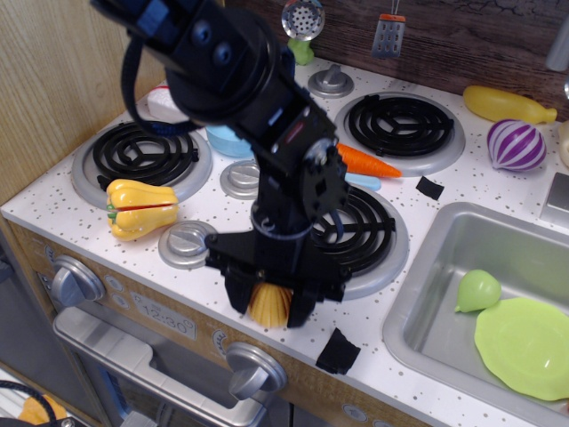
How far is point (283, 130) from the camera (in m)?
0.247
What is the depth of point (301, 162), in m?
0.274
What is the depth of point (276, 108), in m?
0.242
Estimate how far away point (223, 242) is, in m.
0.370
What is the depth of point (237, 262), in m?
0.374
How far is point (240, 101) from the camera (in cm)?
20.5
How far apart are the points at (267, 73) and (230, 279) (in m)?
0.200
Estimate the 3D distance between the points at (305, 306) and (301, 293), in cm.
1.2
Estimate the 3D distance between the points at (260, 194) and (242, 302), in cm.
11.0
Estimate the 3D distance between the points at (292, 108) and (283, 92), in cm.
1.1
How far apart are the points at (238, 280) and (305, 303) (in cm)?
4.9
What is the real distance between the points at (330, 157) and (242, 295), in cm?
15.1
